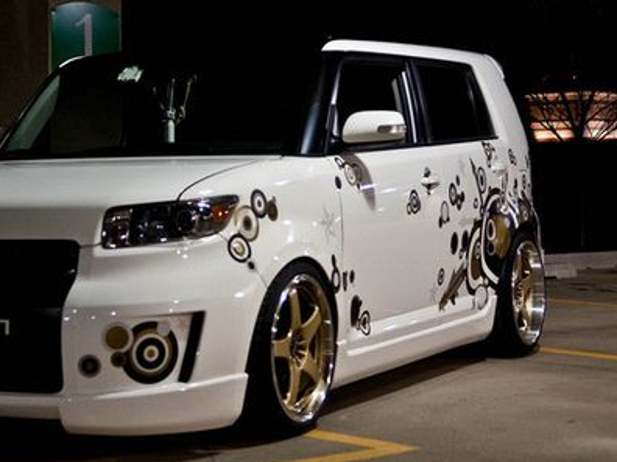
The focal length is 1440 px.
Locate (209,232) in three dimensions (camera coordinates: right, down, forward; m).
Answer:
(-0.40, 0.01, 5.78)

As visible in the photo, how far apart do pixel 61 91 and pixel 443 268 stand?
87.9 inches

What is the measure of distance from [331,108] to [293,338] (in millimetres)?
1214

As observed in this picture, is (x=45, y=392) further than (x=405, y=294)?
No

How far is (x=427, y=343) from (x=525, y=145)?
6.16ft

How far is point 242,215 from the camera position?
5897mm

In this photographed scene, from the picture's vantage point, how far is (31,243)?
5689 millimetres

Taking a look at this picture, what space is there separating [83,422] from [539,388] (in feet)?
10.0

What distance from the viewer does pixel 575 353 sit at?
918 cm

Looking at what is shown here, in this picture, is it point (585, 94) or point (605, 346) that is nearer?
point (605, 346)

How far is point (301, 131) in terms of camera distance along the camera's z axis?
6.63m

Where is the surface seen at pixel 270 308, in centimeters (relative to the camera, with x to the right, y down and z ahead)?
(-16, 32, 598)

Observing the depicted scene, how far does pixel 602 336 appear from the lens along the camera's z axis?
1012cm

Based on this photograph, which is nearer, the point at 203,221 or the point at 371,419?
the point at 203,221

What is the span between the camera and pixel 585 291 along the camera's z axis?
14.1m

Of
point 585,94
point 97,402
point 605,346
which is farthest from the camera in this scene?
point 585,94

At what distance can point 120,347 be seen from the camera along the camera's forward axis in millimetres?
5561

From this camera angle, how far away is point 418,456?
6.01m

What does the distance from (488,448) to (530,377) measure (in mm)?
2074

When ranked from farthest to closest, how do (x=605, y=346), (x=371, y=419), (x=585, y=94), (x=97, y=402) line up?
(x=585, y=94) > (x=605, y=346) > (x=371, y=419) > (x=97, y=402)

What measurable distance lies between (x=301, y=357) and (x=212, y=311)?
31.4 inches

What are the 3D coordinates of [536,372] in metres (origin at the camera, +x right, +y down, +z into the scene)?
(1.31, 0.82, 8.37)

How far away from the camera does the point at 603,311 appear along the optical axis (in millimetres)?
11940
